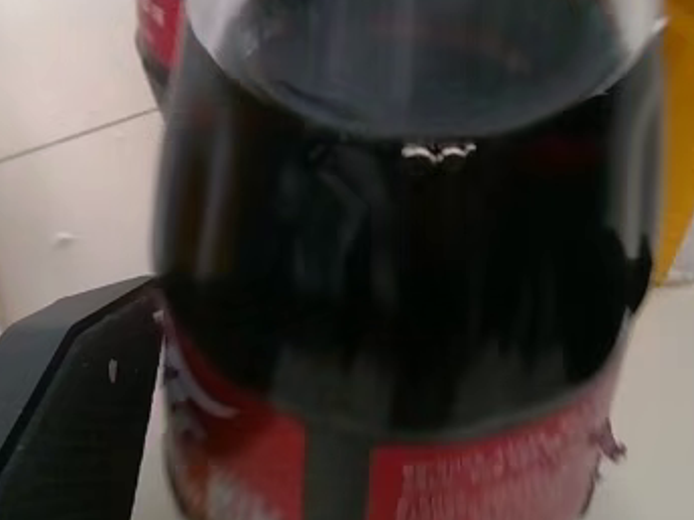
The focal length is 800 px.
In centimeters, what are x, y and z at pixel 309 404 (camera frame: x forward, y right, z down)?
(7.8, -0.4, 1.4)

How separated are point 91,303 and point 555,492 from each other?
0.183ft

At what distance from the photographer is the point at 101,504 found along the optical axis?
0.079 m

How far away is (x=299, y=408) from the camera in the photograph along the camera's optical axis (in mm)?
78

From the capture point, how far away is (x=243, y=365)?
0.266 feet

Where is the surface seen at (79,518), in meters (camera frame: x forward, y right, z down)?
(0.074, -0.025, 0.024)

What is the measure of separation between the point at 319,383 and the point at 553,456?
0.029m

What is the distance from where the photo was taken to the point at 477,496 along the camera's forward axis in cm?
8.1

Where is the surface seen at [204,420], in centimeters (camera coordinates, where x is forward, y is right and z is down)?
(8.9, -1.6, 1.8)

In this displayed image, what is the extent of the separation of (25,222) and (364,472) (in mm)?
188

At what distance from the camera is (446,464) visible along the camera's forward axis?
7.8cm

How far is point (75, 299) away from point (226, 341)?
18mm

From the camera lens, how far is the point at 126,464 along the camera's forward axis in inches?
3.36

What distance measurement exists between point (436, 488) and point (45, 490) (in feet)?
0.119

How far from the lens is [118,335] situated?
8.4cm

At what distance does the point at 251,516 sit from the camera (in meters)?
0.088

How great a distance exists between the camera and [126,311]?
8.7 centimetres
